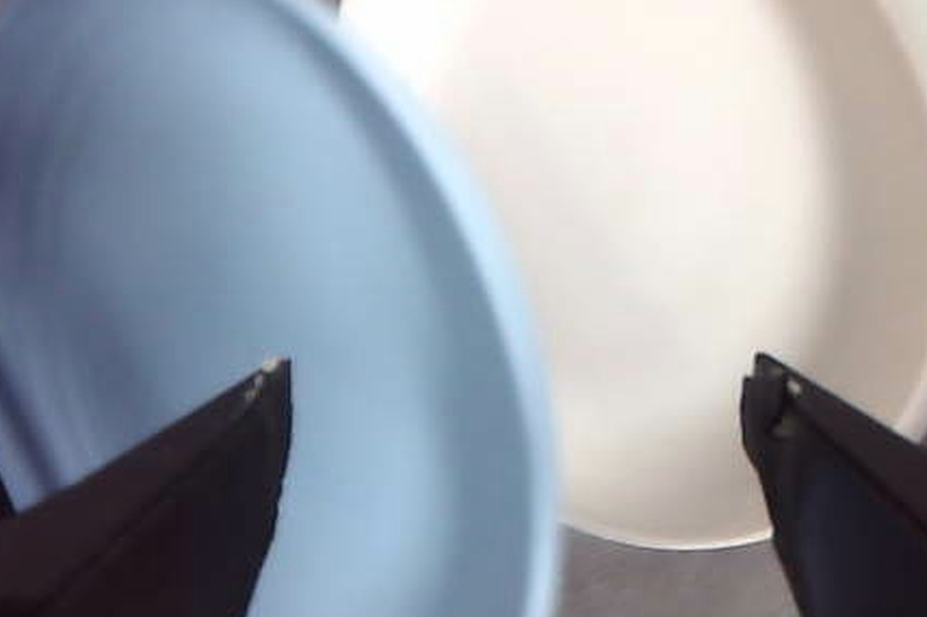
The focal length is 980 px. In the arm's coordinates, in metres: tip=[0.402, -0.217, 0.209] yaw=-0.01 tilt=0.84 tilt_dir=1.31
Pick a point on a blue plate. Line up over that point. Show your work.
Blue plate: at (189, 191)
Spot straight below the gripper: (427, 480)
Offset right in the image ≈ -0.055 m
Offset up in the image ≈ 0.066 m
Image right, in the arm's axes = (cos(yaw), sin(yaw)) = (cos(-0.01), sin(-0.01)) = (1.000, -0.010)
Image up, in the arm's axes = (-sin(yaw), cos(yaw)) = (0.010, 1.000)
Move = offset right * image right + offset up * image up = -0.055 * (1.000, -0.010) + 0.066 * (0.010, 1.000) = (-0.054, 0.067) m
New position = tip + move = (0.402, -0.217) + (-0.054, 0.067) = (0.348, -0.150) m
Length of the move = sqrt((-0.054)^2 + 0.067^2) = 0.086 m
Lined up already (within 0.02 m)? 0.086 >= 0.02, so no
